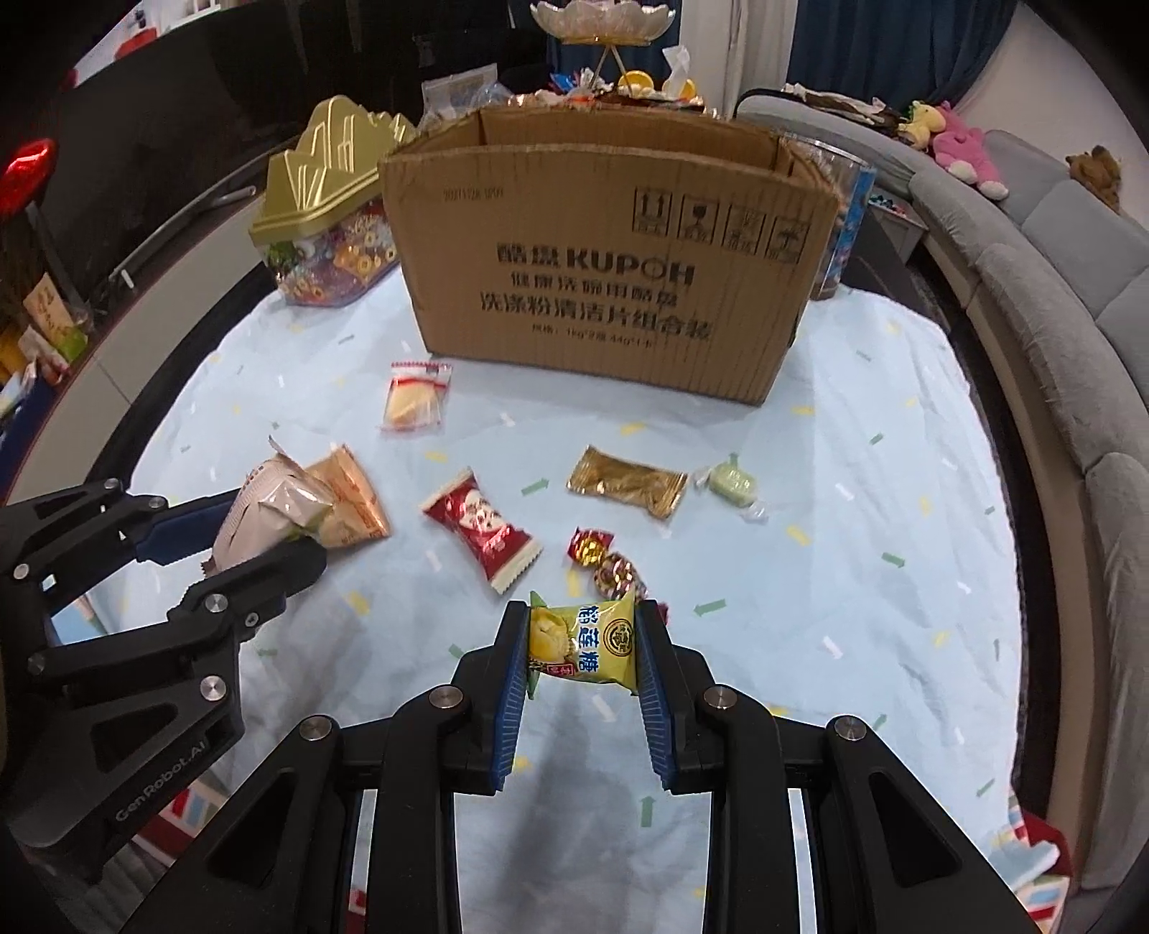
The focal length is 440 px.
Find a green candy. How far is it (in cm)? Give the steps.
Location: (729, 483)
Opposite edges: (711, 469), (756, 498)
Apparent span = √((756 - 711)² + (498 - 469)²) = 54 px
Physical span ≈ 2.9 cm
Distance = focal length · physical span / apparent span = 440 · 2.9 / 54 = 23.6 cm
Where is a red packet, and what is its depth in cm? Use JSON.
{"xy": [481, 528], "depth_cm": 20.8}
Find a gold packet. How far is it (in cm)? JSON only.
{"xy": [625, 479], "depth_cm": 23.3}
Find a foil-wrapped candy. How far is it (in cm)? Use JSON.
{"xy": [607, 565], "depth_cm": 19.8}
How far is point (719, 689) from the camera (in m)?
0.08
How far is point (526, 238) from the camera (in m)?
0.20
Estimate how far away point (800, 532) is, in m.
0.22
